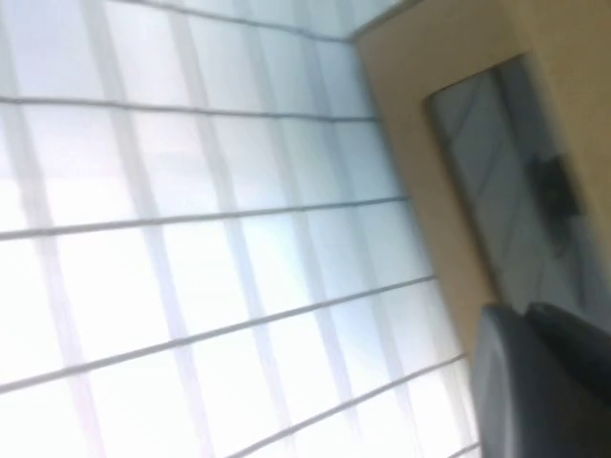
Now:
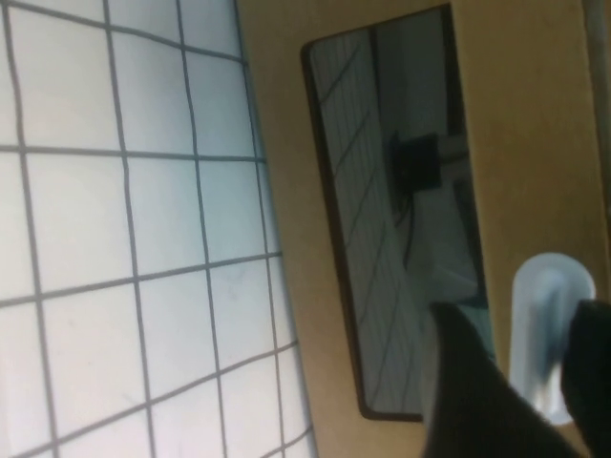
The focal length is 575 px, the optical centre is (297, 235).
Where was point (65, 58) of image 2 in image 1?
[250, 146]
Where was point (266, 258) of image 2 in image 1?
[423, 281]
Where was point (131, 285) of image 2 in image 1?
[317, 312]
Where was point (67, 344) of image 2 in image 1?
[278, 360]
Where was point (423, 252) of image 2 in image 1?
[569, 256]
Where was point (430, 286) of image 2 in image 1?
[581, 287]
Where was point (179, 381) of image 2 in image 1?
[366, 389]
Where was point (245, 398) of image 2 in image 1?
[423, 406]
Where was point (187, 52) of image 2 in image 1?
[335, 123]
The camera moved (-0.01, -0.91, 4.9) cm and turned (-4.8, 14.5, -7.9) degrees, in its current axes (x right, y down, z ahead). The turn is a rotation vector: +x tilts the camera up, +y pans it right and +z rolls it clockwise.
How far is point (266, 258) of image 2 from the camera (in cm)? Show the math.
In image 1: (423, 281)
Lens distortion: small
Without the rotation = (423, 281) rotated by (4.8, -14.5, 7.9) degrees = (272, 239)
Disparity in y = 239 - 258 = -19 px
Pixels from centre = 239 - 235 = 4 px
Depth = (focal length * move down - pixels from centre * move ahead) / disparity = (575 * (-0.91) - 4 * 4.9) / (-19) = (-523.25 - 19.6) / (-19) = -542.85 / (-19) = 28.6 cm
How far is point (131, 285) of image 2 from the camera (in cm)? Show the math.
In image 1: (317, 312)
Lens distortion: small
Without the rotation = (317, 312) rotated by (4.8, -14.5, 7.9) degrees = (162, 256)
Disparity in x = 162 - 131 = 31 px
Pixels from centre = 162 - 297 = -135 px
Depth = (focal length * move right - pixels from centre * move ahead) / disparity = (575 * (-0.01) - (-135) * 4.9) / 31 = (-5.75 - (-661.5)) / 31 = 655.75 / 31 = 21.2 cm
